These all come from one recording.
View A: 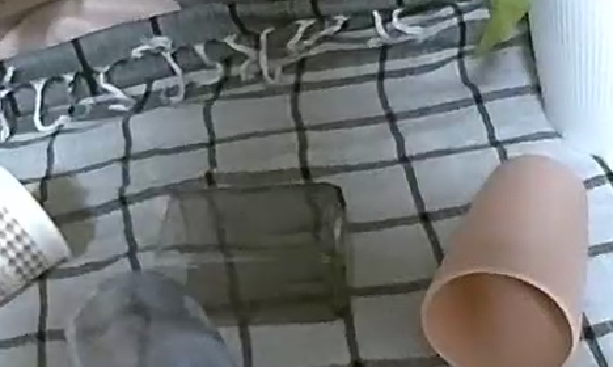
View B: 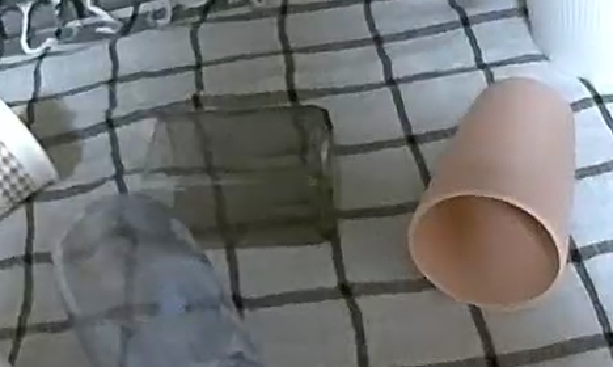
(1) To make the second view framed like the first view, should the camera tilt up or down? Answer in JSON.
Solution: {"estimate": "up"}
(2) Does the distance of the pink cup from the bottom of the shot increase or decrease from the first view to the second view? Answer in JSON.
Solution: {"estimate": "increase"}
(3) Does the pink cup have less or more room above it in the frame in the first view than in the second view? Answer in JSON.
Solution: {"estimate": "more"}
